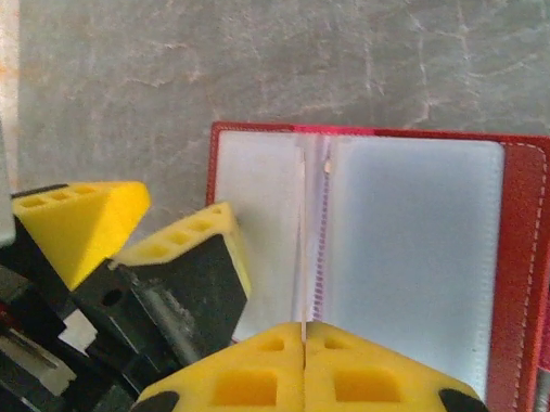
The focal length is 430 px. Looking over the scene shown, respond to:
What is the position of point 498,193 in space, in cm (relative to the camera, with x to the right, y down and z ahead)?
(6.3, -0.3, 11.4)

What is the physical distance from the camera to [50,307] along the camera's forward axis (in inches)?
5.61

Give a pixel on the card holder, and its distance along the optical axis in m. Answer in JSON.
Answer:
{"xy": [525, 253], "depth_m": 0.111}

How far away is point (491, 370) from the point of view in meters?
0.119

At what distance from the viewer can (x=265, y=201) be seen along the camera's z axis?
18.3 cm

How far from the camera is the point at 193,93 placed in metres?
0.234

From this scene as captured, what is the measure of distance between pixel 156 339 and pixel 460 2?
0.143 metres

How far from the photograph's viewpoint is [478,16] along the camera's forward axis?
0.117m

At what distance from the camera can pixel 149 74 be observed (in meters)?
0.272

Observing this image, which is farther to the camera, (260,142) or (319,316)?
(260,142)

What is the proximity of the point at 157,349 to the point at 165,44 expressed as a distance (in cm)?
18.3

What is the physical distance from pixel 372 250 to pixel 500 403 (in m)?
0.057

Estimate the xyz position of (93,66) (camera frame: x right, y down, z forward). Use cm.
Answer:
(-14.3, -11.1, 34.0)

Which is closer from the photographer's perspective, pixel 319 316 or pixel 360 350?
pixel 360 350

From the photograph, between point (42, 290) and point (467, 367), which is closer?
point (467, 367)

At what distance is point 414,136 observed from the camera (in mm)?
135

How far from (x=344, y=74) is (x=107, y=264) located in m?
0.105

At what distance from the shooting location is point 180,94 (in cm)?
24.5
